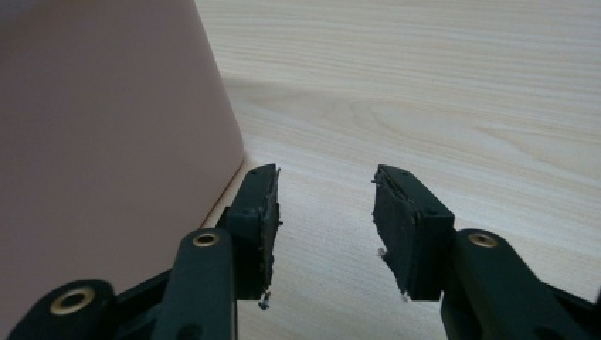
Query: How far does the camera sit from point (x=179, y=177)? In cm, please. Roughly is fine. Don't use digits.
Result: fourteen centimetres
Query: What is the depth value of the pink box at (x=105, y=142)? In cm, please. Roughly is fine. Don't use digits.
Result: ten centimetres
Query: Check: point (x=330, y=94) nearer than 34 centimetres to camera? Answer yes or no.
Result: yes
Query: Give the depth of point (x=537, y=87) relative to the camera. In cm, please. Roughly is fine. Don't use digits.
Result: twenty-one centimetres
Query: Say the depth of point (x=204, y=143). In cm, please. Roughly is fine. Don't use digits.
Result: fifteen centimetres
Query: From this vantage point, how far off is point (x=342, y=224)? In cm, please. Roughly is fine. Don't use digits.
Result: sixteen centimetres
